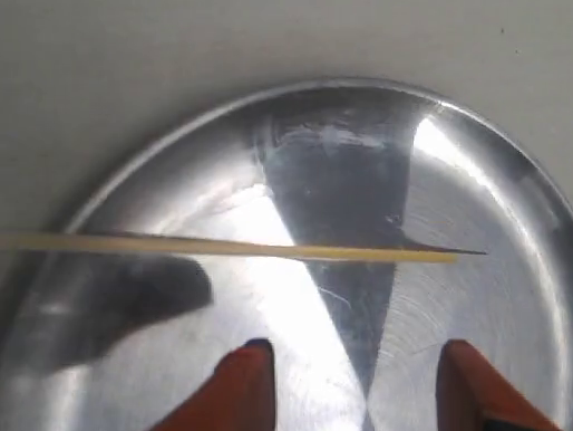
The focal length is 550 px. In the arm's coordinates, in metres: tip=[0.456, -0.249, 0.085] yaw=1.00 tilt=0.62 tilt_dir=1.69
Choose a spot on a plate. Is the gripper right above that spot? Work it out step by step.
Plate: pixel (524, 245)
Where the gripper would land: (246, 327)
Error right in the picture ≈ 0.128 m
Error up in the picture ≈ 0.029 m
Picture right, in the arm's axes = (cos(yaw), sin(yaw)) = (cos(1.00), sin(1.00)) = (0.540, 0.841)
Picture up, in the arm's axes = (-sin(yaw), cos(yaw)) = (-0.841, 0.540)
Move = error right * picture right + error up * picture up = 0.128 * (0.540, 0.841) + 0.029 * (-0.841, 0.540) = (0.045, 0.123) m
Goal = tip + move = (0.456, -0.249) + (0.045, 0.123) = (0.501, -0.126) m
Distance to move = sqrt(0.045^2 + 0.123^2) = 0.131 m
Lined up (within 0.02 m)? 0.131 >= 0.02, so no
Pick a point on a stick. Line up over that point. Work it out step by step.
Stick: pixel (244, 249)
Where the gripper would land: (246, 327)
Error right in the picture ≈ -0.001 m
Error up in the picture ≈ 0.027 m
Picture right, in the arm's axes = (cos(yaw), sin(yaw)) = (cos(1.00), sin(1.00)) = (0.540, 0.841)
Picture up, in the arm's axes = (-sin(yaw), cos(yaw)) = (-0.841, 0.540)
Move = error right * picture right + error up * picture up = -0.001 * (0.540, 0.841) + 0.027 * (-0.841, 0.540) = (-0.023, 0.014) m
Goal = tip + move = (0.456, -0.249) + (-0.023, 0.014) = (0.433, -0.235) m
Distance to move = sqrt((-0.023)^2 + 0.014^2) = 0.027 m
Already lined up (within 0.02 m)? 0.027 >= 0.02, so no
